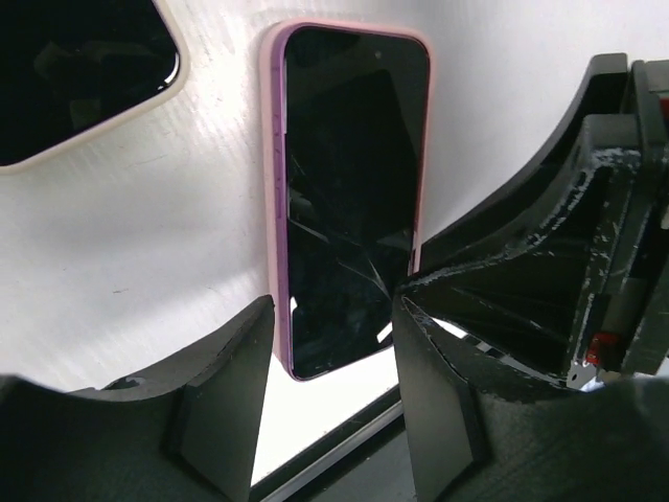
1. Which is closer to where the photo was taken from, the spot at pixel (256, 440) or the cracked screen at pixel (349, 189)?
The spot at pixel (256, 440)
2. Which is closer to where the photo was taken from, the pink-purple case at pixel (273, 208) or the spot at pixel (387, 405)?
The pink-purple case at pixel (273, 208)
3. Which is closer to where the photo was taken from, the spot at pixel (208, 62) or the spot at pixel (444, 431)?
The spot at pixel (444, 431)
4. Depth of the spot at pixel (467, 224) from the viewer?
About 18.4 centimeters
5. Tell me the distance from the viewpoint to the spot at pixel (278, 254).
About 16.9 centimeters
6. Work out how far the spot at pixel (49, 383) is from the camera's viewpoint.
About 15.4 centimeters
